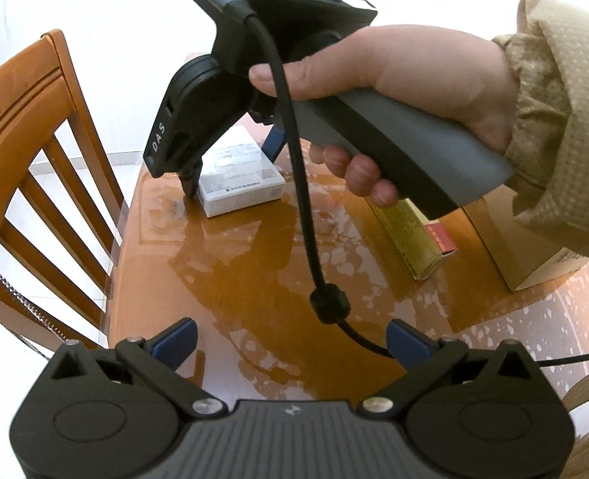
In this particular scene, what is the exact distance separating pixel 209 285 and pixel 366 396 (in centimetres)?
12.9

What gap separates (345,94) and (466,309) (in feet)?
0.693

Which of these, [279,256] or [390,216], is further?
[390,216]

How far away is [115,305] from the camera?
0.547 feet

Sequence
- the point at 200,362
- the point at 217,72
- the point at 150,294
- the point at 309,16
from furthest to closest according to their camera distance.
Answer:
the point at 150,294 → the point at 200,362 → the point at 217,72 → the point at 309,16

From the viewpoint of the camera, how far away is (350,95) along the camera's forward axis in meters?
0.104

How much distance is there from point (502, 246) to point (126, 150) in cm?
153.9

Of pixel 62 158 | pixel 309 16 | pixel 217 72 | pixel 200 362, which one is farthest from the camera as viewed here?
pixel 62 158

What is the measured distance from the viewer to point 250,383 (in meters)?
0.156

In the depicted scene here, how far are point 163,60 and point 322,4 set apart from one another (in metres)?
1.196

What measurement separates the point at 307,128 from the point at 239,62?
0.048 metres

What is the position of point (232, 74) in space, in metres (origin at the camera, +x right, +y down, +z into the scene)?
(-0.030, -0.081, 0.123)

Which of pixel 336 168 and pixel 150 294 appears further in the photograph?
pixel 150 294

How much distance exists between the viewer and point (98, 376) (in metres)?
0.060

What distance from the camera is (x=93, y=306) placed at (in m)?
0.385

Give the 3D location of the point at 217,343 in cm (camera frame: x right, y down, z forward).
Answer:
(-4.8, 6.4, 16.8)

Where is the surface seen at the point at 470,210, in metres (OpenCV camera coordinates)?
(0.207, -0.036, 0.294)

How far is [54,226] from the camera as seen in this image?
313 millimetres

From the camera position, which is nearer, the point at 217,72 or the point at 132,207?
the point at 217,72

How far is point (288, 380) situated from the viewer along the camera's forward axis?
0.529ft

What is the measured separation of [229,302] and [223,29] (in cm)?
16.1

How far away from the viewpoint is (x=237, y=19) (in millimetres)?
86

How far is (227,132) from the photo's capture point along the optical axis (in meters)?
0.269
